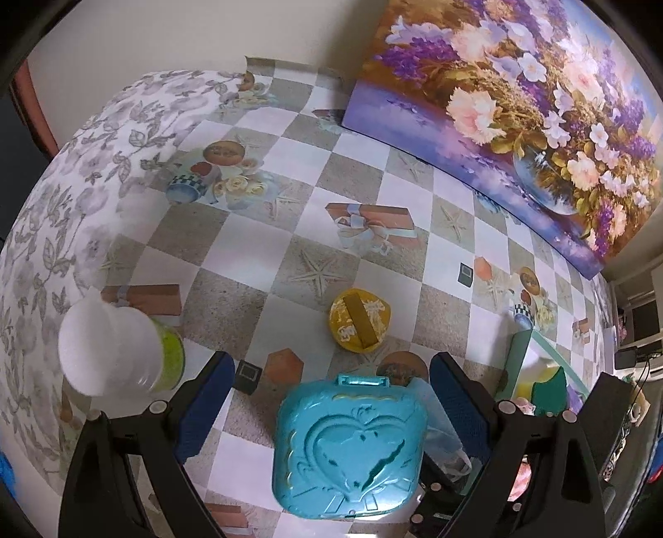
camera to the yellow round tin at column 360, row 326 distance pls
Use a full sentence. The distance from the camera to the yellow round tin at column 360, row 326 is 19.5 cm.
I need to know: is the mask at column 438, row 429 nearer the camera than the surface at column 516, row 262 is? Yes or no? Yes
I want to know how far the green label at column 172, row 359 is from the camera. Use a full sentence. Looking through the camera, the green label at column 172, row 359 is about 13.9 cm away.
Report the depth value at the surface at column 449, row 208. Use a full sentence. As far as I can tell, the surface at column 449, row 208 is 28.1 cm from the camera.
